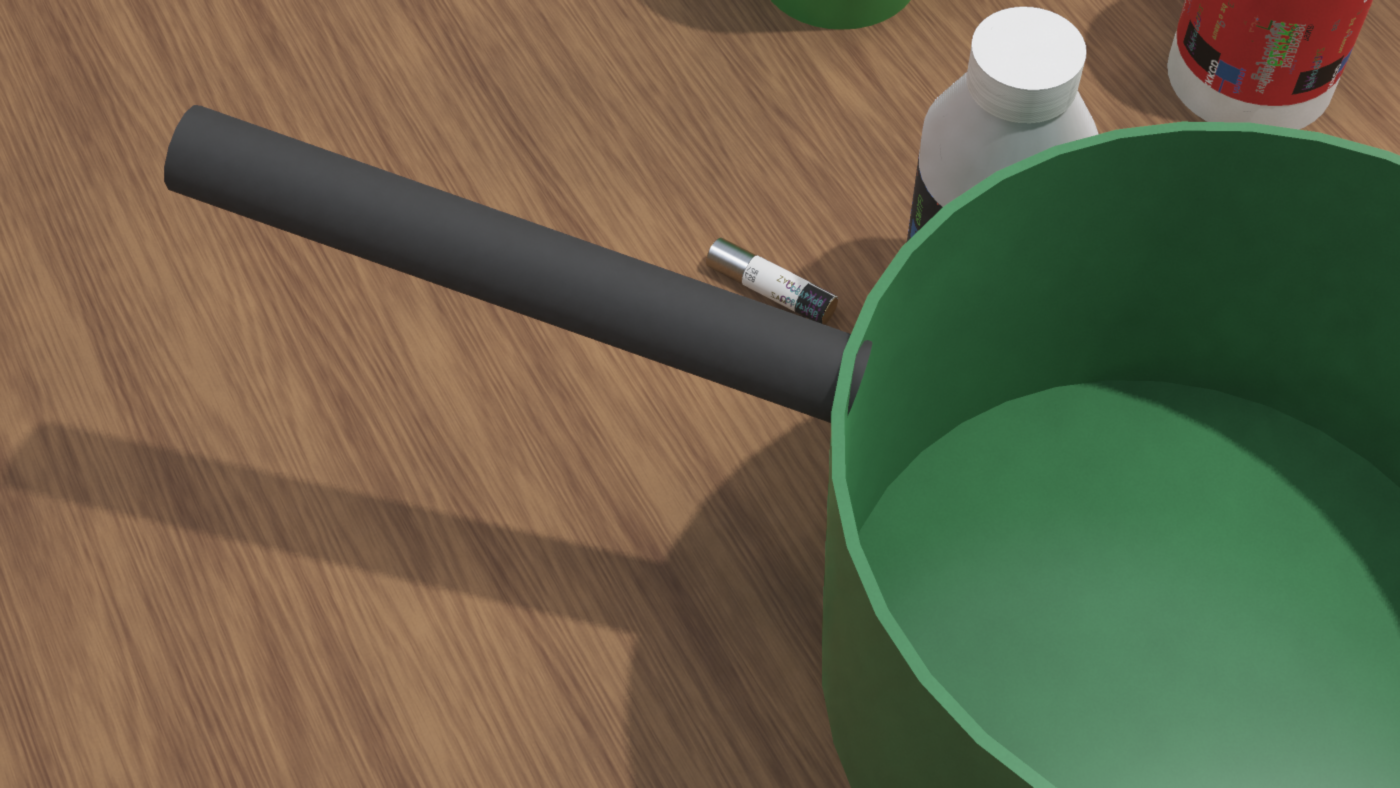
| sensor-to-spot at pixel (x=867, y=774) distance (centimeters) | 44.4 |
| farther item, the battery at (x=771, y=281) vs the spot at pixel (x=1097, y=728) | battery at (x=771, y=281) |
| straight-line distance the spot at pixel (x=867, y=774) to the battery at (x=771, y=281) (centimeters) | 17.3 |
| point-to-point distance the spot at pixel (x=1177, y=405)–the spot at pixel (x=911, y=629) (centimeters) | 11.4 |
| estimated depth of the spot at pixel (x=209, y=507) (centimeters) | 52.2 |
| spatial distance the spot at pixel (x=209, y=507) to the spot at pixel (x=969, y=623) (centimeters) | 22.7 |
